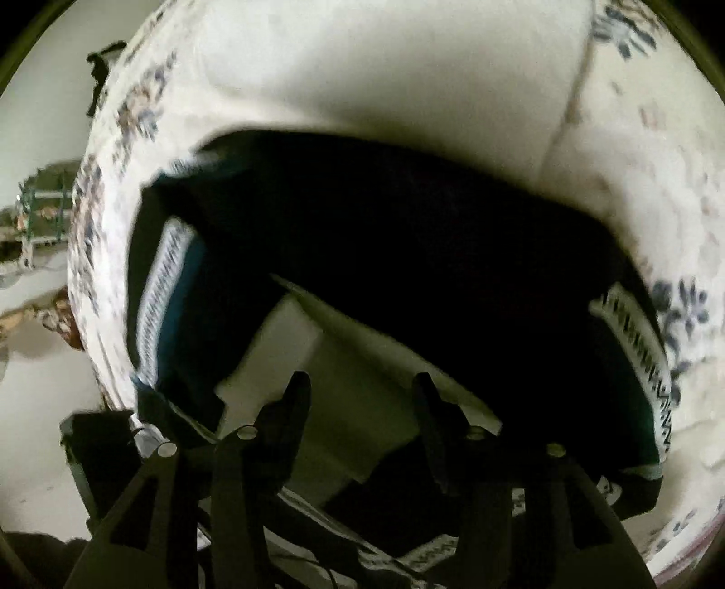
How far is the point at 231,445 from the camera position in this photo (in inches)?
2.52

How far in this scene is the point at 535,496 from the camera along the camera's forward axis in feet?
0.15

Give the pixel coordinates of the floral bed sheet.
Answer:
[175,109]

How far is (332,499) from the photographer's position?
0.17 metres

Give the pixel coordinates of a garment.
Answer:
(385, 235)

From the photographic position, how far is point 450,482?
0.190ft

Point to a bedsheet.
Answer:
(408, 59)
